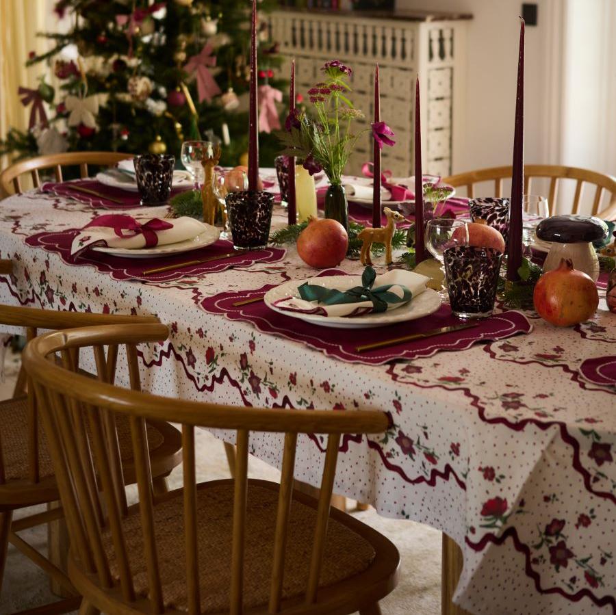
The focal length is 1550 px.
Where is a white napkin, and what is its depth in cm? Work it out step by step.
Pixel: (362, 306)
Edge pixels: (277, 307), (429, 280)
Size in the image = sqrt((429 - 277)^2 + (307 - 280)^2) = 154 px
Real size ≈ 24.1 cm
Depth = focal length * real size / size in the image = 1550 * 24.1 / 154 = 242.6 cm
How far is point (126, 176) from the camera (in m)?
3.447
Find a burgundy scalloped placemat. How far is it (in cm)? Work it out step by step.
Pixel: (354, 338)
Edge pixels: (203, 308), (529, 330)
Size in the image = sqrt((529 - 203)^2 + (330 - 308)^2) = 327 px
Real size ≈ 49.5 cm
Depth = focal length * real size / size in the image = 1550 * 49.5 / 327 = 234.6 cm
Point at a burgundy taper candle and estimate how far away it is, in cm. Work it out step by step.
Pixel: (517, 169)
Edge pixels: (513, 280), (523, 20)
Size in the image = sqrt((523 - 513)^2 + (280 - 20)^2) = 260 px
Real size ≈ 41.1 cm
Depth = focal length * real size / size in the image = 1550 * 41.1 / 260 = 245.0 cm
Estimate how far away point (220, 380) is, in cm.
246.4
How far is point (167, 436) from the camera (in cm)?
271.9
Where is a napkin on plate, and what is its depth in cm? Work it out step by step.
Pixel: (356, 294)
Edge pixels: (275, 305), (427, 282)
Size in the image = sqrt((427 - 275)^2 + (305 - 282)^2) = 154 px
Real size ≈ 23.8 cm
Depth = focal length * real size / size in the image = 1550 * 23.8 / 154 = 239.5 cm
